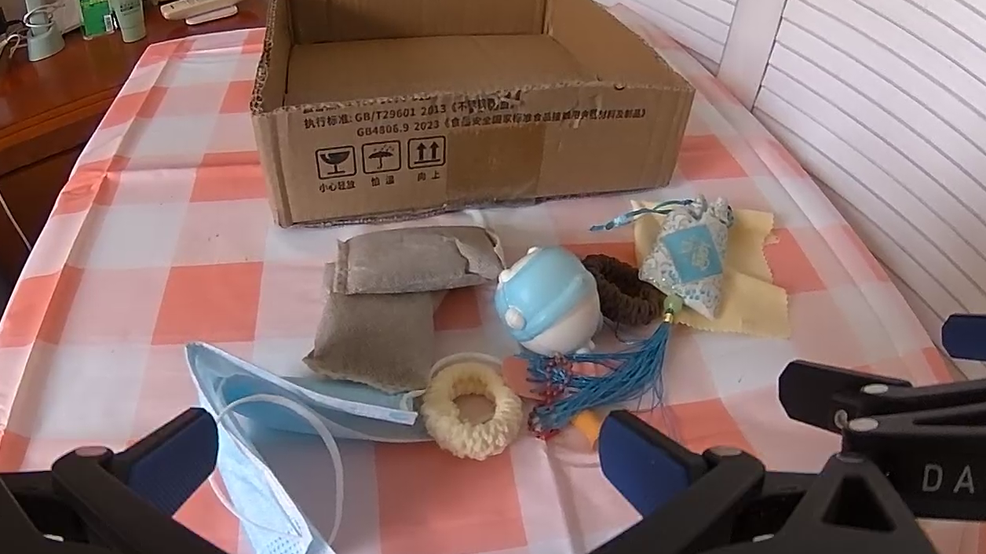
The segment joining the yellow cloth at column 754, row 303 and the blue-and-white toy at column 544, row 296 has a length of 14 cm.
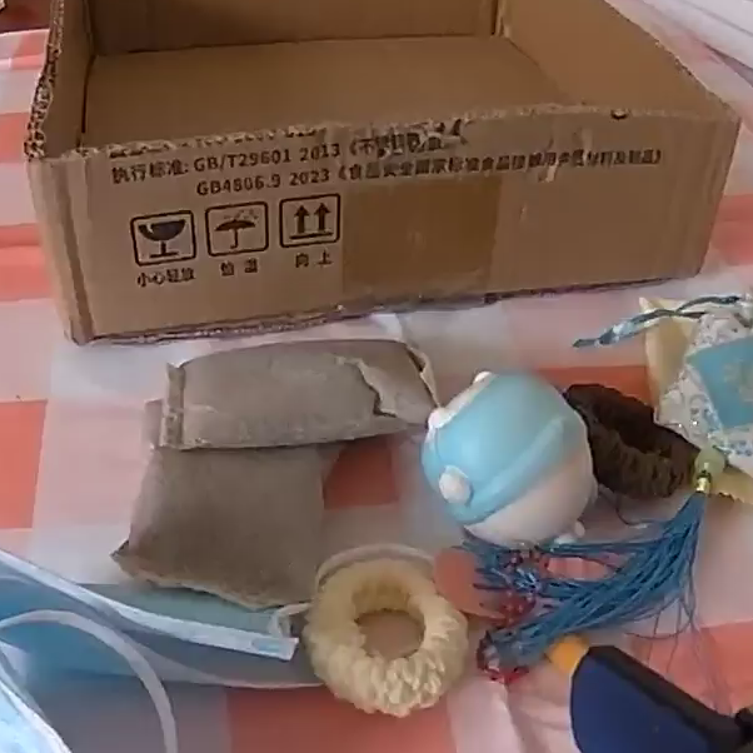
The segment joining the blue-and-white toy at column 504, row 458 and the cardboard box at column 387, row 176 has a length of 11 cm.
